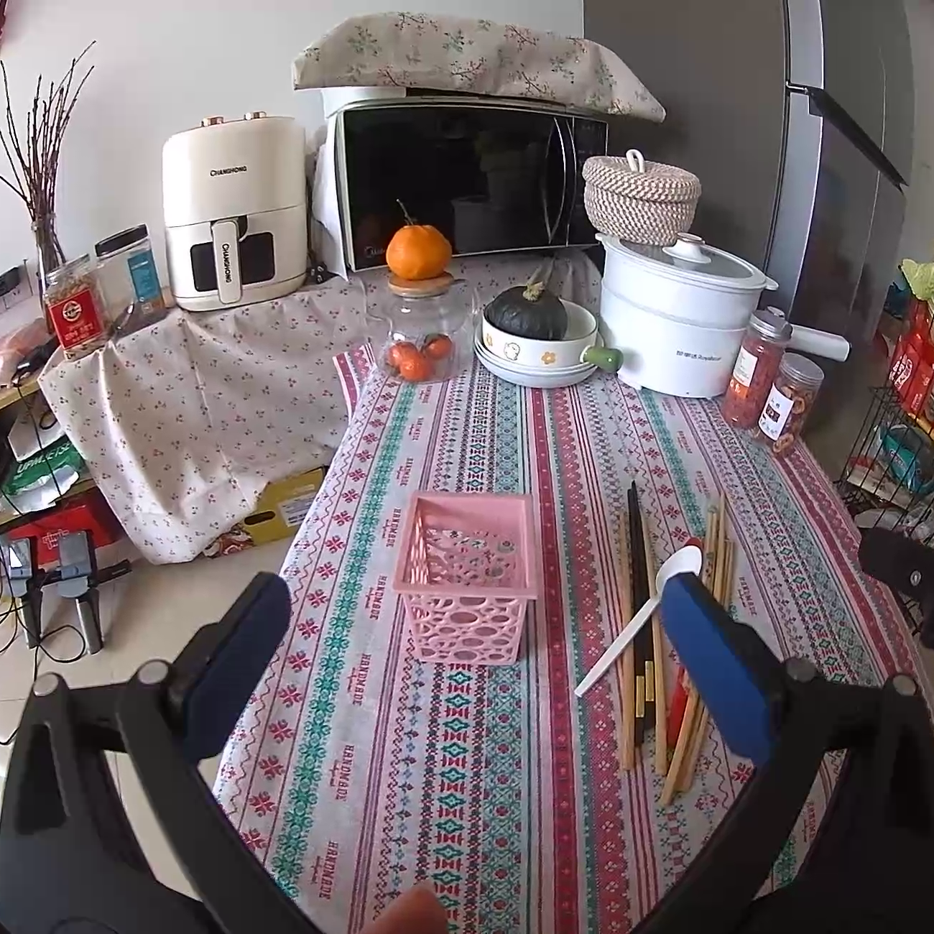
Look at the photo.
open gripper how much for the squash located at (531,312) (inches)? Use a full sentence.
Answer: The squash located at (531,312) measures 4.0 in across.
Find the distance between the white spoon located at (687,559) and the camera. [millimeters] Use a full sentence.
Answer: The white spoon located at (687,559) appears at a camera distance of 327 mm.
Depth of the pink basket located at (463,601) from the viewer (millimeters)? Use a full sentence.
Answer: Along the camera's viewing axis, the pink basket located at (463,601) is 231 mm out.
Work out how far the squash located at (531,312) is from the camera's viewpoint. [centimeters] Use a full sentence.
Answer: The squash located at (531,312) lies at roughly 51.1 cm from the camera.
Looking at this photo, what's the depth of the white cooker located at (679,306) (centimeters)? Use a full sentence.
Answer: The distance from the camera to the white cooker located at (679,306) is 45.3 cm.
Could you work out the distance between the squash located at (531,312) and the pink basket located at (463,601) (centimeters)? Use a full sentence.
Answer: The distance from the squash located at (531,312) to the pink basket located at (463,601) is 38.2 cm.
